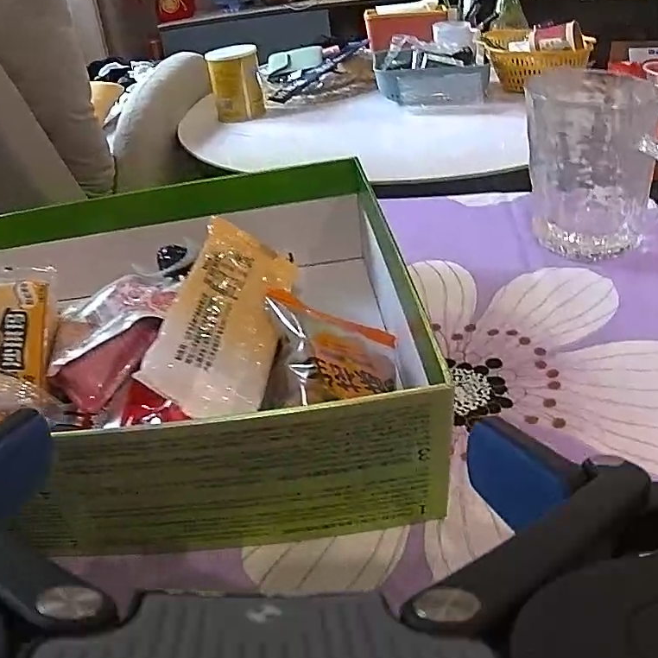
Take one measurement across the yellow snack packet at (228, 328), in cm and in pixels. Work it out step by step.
Real size ≈ 4.5 cm
Endpoints: (174, 302), (274, 351)
Apparent size = √((274 − 174)² + (351 − 302)²) = 111 px
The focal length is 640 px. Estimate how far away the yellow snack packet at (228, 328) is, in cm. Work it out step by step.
Distance = focal length × real size ÷ apparent size = 640 × 4.5 ÷ 111 = 25.9 cm
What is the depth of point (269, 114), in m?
1.025
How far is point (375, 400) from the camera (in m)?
0.188
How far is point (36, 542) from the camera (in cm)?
22.3
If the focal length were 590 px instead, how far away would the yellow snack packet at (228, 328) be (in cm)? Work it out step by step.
Distance = focal length × real size ÷ apparent size = 590 × 4.5 ÷ 111 = 23.9 cm
